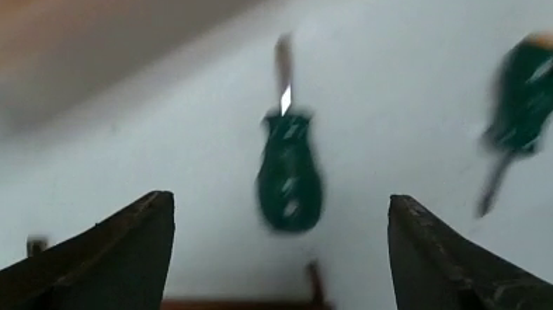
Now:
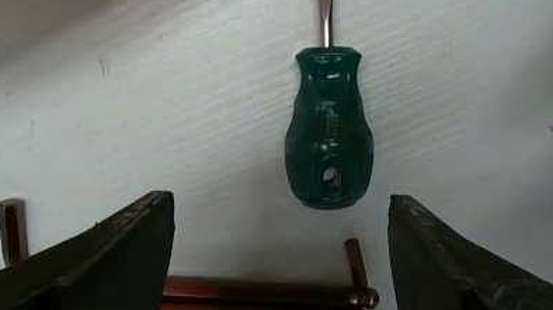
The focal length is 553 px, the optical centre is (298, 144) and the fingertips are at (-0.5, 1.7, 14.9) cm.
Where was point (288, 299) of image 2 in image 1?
out of view
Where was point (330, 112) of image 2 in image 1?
[290, 159]
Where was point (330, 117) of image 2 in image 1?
[290, 162]
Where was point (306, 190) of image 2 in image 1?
[273, 220]
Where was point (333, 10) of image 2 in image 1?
[290, 84]
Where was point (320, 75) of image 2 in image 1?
[282, 130]
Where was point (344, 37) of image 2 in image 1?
[299, 104]
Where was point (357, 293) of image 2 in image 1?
[317, 308]
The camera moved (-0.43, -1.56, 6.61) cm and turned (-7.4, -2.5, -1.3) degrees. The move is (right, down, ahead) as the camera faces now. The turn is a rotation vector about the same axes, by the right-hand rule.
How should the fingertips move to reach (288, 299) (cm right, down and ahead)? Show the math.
Match in image 1: out of view, so can't triangulate
Depth by eye ≈ 23.8 cm
Right of the camera = (x - centre x) × depth / focal length = (288 - 298) × 23.8 / 553 = -0.4 cm
Down from the camera = (y - centre y) × depth / focal length = (299 - 144) × 23.8 / 553 = 6.7 cm
From the fingertips = (right, down, depth) - fingertips = (-0.4, 6.7, 23.8) - (-0.5, 1.7, 14.9) = (0.1, 5.0, 8.9) cm
Between the fingers? no
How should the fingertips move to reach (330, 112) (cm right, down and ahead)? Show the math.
Match in image 1: (290, 159)
Lens distortion: small
With the camera's turn undone = (290, 159) rotated by (7.4, 2.5, 1.3) degrees = (315, 87)
Parallax in y = 87 - 112 = -25 px
Pixels from centre = 87 - 144 = -57 px
Depth = (focal length × move down - pixels from centre × move ahead) / parallax = (553 × (-1.56) - (-57) × 6.61) / (-25) = (-862.68 - (-376.77)) / (-25) = -485.91 / (-25) = 19.4 cm
Right of the camera = (x - centre x) × depth / focal length = (330 - 298) × 19.4 / 553 = 1.1 cm
Down from the camera = (y - centre y) × depth / focal length = (112 - 144) × 19.4 / 553 = -1.1 cm
From the fingertips = (right, down, depth) - fingertips = (1.1, -1.1, 19.4) - (-0.5, 1.7, 14.9) = (1.6, -2.8, 4.5) cm
Between the fingers? no
